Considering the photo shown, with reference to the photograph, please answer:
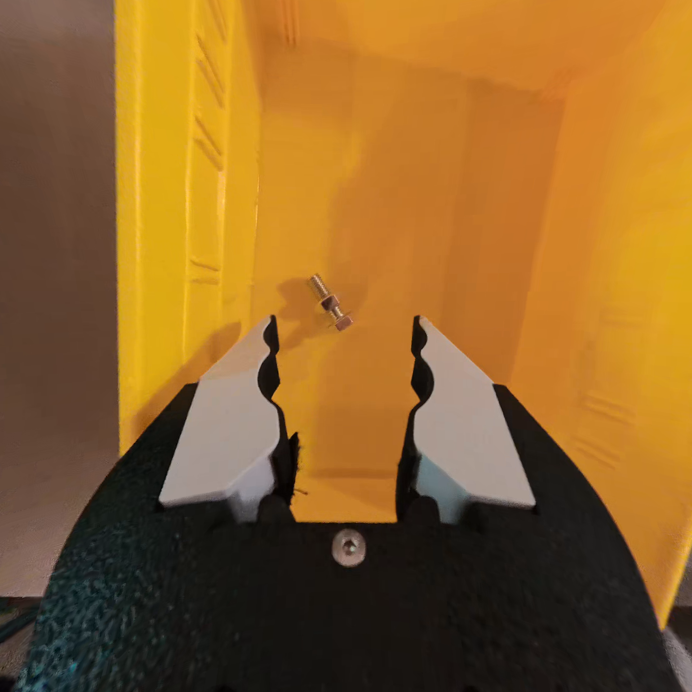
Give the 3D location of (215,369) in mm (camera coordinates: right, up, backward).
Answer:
(-43, -8, -96)

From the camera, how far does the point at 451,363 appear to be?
100mm

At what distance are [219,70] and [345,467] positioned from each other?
222 millimetres

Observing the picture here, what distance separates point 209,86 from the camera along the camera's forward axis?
0.11 metres

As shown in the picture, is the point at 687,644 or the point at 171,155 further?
the point at 687,644

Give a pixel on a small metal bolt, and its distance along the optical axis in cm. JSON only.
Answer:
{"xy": [329, 301], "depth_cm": 17.3}

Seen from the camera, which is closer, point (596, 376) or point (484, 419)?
point (484, 419)

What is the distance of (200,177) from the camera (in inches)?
4.19

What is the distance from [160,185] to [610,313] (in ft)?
0.68

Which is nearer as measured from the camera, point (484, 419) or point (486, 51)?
point (484, 419)

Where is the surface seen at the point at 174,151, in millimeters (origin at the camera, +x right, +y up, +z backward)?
(-53, 61, -91)

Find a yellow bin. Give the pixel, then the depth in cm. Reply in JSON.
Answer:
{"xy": [430, 187], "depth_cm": 18.3}

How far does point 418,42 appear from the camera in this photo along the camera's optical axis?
156mm

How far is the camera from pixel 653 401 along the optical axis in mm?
132

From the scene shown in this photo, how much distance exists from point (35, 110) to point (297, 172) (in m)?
0.14

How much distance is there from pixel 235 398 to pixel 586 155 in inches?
9.07

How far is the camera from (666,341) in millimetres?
129

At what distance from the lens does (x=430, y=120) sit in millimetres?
176

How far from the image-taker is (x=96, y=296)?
0.17 meters
